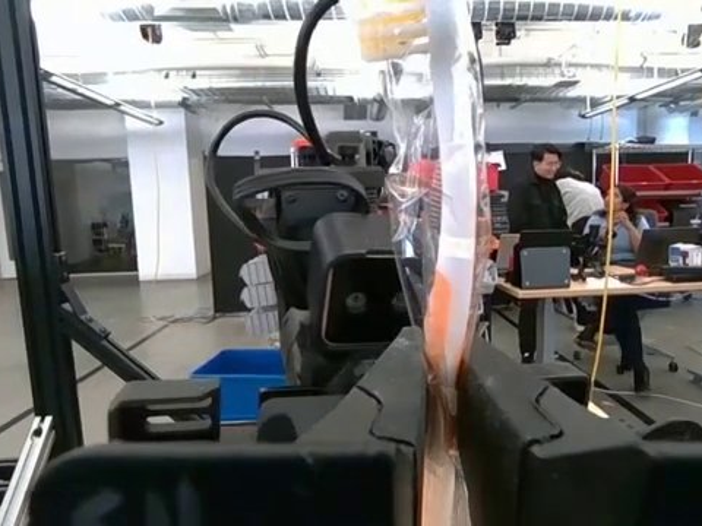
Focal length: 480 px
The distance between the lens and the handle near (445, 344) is 3 inches.
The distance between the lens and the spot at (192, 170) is 209 inches.
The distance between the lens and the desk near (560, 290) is 81 inches.
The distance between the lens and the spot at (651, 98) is 179 inches.
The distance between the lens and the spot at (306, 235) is 9 inches.
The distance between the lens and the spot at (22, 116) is 21 inches.
